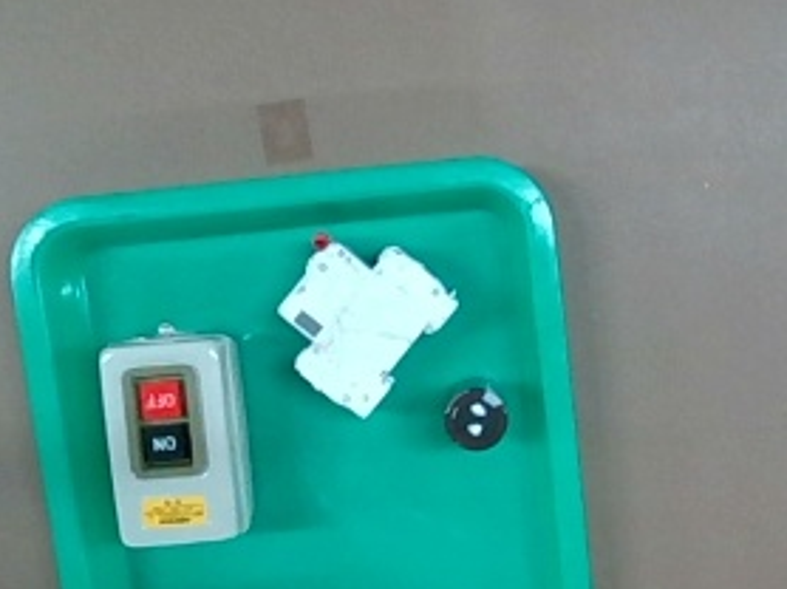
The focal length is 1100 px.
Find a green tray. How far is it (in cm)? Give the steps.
Position in the image: (417, 564)
Edges: (54, 529), (578, 470)
Size in pixels = √((578 − 54)² + (529 − 470)²) = 527 px
True size ≈ 26.1 cm
Distance = focal length × true size ÷ size in pixels = 1100 × 26.1 ÷ 527 = 54.5 cm
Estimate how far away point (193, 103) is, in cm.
54.8
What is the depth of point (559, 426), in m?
0.550
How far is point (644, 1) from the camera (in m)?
0.556
